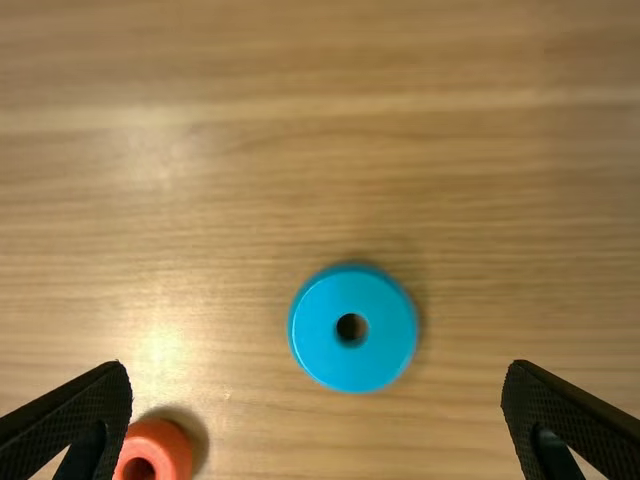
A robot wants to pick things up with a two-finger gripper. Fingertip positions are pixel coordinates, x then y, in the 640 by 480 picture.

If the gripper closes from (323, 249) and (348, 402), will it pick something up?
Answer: Yes

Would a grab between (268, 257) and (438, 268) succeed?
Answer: No

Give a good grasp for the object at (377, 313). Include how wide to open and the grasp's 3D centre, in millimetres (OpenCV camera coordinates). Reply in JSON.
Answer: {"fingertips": [[271, 321], [435, 325]], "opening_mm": 80, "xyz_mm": [19, 40, 191]}

